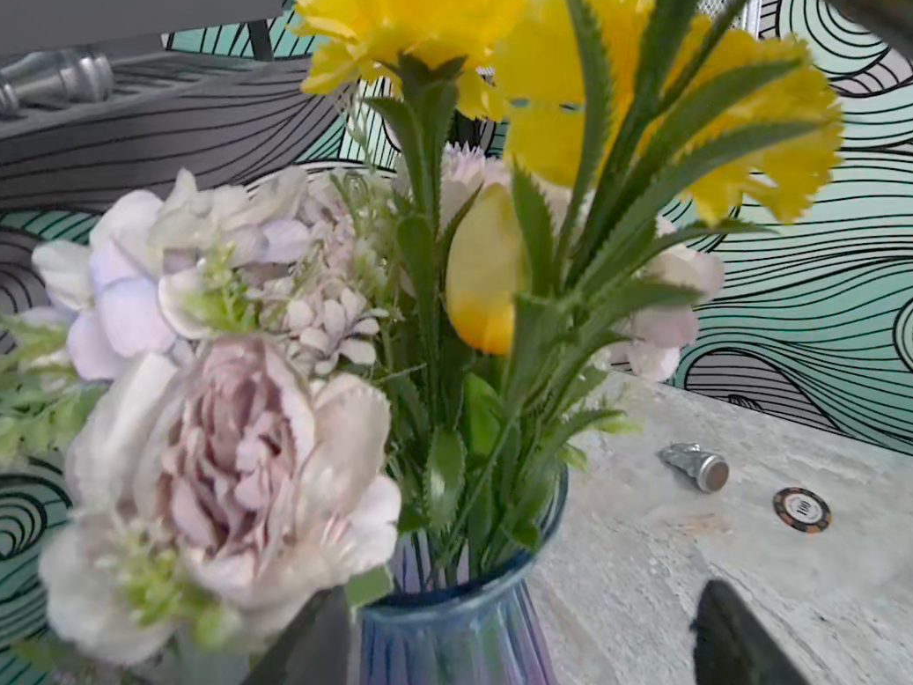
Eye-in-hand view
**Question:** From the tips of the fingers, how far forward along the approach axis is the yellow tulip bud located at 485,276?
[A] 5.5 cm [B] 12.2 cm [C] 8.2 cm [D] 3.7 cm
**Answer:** C

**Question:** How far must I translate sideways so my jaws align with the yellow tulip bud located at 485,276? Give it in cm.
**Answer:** 0.9 cm left

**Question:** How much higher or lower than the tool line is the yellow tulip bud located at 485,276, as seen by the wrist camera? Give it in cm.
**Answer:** 1.2 cm up

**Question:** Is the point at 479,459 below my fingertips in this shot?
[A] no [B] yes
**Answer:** A

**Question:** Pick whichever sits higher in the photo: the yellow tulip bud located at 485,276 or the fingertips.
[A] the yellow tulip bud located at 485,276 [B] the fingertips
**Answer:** A

